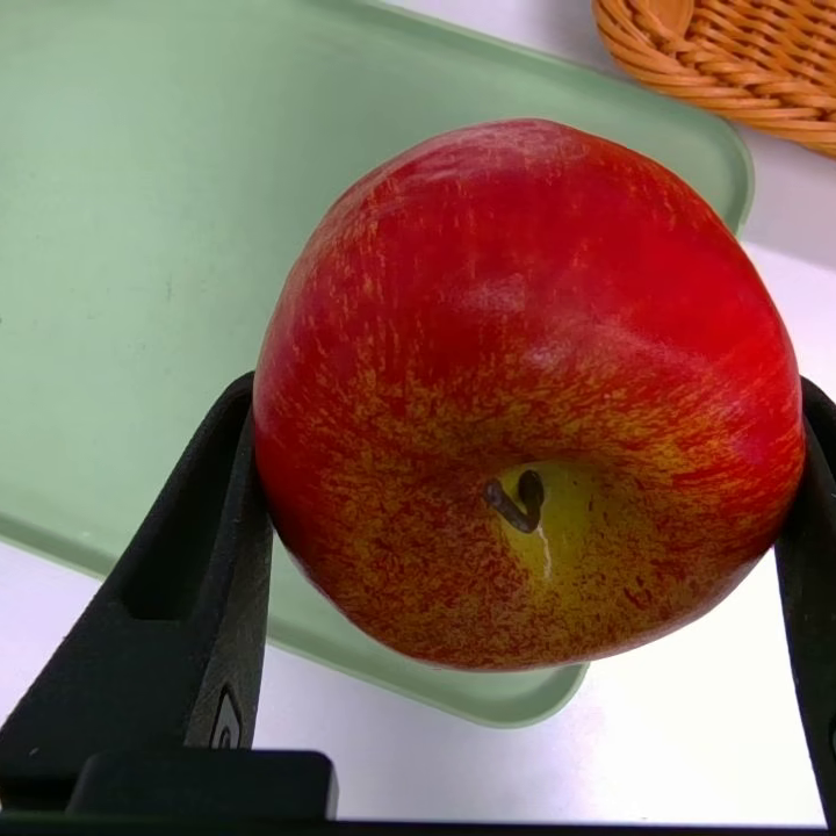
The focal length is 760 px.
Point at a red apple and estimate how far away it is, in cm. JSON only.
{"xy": [528, 394], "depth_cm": 7.8}
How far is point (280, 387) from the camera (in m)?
0.088
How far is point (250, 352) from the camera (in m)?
0.325
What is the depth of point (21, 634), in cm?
33.1
